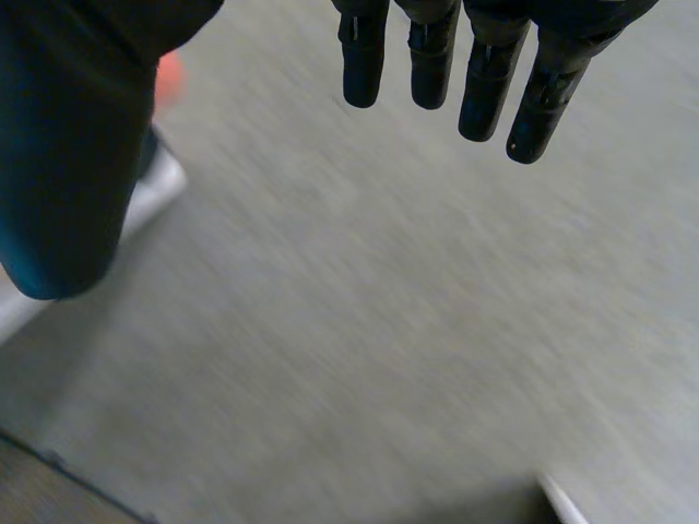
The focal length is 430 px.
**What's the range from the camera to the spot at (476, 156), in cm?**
66.1

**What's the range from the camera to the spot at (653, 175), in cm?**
68.2

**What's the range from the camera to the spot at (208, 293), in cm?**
72.9

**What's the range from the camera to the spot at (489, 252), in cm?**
72.4

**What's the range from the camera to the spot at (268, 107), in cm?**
62.2

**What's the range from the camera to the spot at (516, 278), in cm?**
74.4

